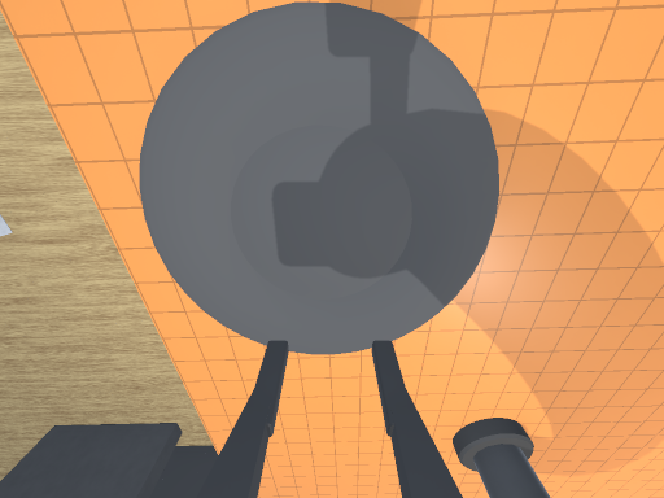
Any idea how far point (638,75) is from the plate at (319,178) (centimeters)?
Around 19.7 centimeters, point to point.
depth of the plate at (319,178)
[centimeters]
Looks like 15.5 centimeters.
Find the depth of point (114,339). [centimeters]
Estimated at 115.3 centimeters.
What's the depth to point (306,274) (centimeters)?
About 18.8 centimeters from the camera.
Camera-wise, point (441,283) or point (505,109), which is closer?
Point (505,109), it seems.
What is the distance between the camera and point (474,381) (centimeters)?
Roughly 25.3 centimeters from the viewpoint.
